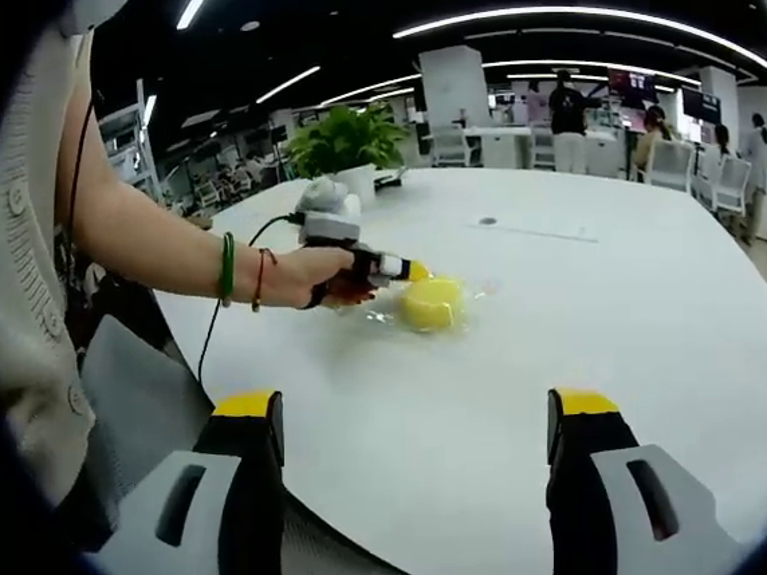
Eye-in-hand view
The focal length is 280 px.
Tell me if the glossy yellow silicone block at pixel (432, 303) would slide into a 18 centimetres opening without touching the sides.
Yes.
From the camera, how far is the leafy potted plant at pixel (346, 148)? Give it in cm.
I'd say 73.4 centimetres.
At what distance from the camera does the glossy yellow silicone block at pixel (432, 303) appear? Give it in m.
About 0.337 metres from the camera.
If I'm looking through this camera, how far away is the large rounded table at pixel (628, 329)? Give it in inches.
The depth is 10.7 inches.
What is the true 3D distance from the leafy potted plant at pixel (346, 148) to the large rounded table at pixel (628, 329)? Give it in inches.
They're about 30.4 inches apart.
